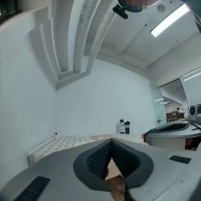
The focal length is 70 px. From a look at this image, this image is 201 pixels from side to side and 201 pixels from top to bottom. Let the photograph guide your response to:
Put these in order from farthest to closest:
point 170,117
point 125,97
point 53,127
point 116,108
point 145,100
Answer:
point 170,117 → point 145,100 → point 125,97 → point 116,108 → point 53,127

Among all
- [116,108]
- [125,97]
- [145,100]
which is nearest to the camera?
[116,108]

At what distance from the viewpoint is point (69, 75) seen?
118.5cm

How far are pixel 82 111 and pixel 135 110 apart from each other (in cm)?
112.4

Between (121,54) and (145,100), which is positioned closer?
(145,100)

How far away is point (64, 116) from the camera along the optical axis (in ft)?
3.134

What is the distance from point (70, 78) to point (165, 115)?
310.6cm

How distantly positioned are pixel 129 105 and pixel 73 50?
146.6cm

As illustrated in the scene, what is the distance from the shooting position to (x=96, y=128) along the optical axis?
103.1 centimetres

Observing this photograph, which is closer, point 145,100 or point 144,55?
point 145,100

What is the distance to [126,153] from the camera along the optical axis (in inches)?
2.18

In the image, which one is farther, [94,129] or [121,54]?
[121,54]

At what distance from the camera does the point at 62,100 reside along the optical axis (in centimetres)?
102.2

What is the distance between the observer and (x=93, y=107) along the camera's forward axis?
1134mm

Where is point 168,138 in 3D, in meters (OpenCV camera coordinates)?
(0.107, 0.063, 0.063)

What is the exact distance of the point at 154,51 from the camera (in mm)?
1784

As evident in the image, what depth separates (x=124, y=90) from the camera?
57.57 inches

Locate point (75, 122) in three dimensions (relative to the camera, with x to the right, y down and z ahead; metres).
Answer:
(-0.384, 0.338, 0.975)

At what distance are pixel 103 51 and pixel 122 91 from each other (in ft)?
4.946

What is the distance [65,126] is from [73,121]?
13.7cm

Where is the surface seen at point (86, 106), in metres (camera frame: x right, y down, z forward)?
(-0.235, 0.101, 1.102)

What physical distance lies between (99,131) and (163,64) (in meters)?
3.339
